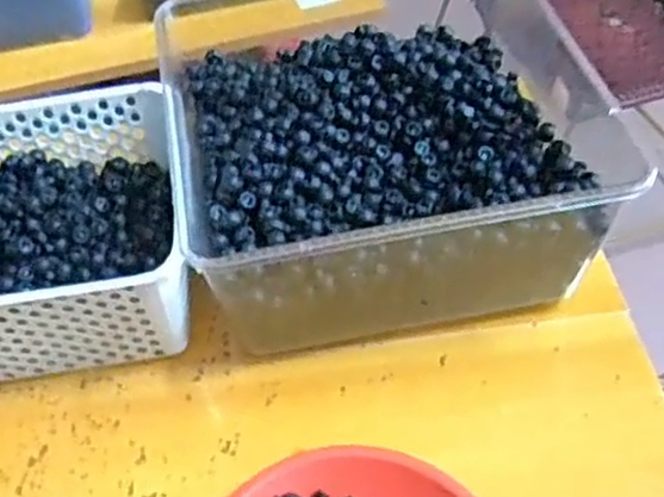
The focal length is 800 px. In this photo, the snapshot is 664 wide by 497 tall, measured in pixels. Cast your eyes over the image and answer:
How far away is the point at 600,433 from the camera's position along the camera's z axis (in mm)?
543

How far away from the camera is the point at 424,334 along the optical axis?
23.60 inches

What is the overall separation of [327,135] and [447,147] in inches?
3.76

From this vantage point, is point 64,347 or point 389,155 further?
point 389,155

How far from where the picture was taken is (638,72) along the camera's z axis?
1115mm

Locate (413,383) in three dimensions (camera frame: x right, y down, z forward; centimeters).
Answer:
(5.8, 9.8, 57.9)

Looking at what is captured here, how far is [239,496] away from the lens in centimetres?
50.2

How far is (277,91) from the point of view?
2.094ft

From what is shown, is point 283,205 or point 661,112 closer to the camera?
point 283,205

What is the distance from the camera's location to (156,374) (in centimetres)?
59.2

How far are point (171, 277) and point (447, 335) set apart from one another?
211mm

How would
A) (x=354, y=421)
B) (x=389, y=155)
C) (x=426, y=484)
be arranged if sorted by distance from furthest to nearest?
(x=389, y=155), (x=354, y=421), (x=426, y=484)

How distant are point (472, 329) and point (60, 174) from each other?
351 millimetres

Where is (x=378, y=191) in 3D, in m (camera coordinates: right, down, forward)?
(0.035, -0.043, 0.609)

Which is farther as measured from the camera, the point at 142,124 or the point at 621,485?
the point at 142,124

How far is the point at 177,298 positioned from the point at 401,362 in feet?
0.561

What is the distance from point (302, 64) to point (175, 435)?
1.033 ft

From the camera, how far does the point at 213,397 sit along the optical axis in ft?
1.897

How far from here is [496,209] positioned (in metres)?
0.491

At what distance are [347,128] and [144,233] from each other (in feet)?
0.588

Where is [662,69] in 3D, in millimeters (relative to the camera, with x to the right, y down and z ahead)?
(441, -239, 1106)

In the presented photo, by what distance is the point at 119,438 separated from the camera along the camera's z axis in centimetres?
55.9

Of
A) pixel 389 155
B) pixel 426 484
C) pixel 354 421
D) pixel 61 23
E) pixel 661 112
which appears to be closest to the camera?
pixel 426 484
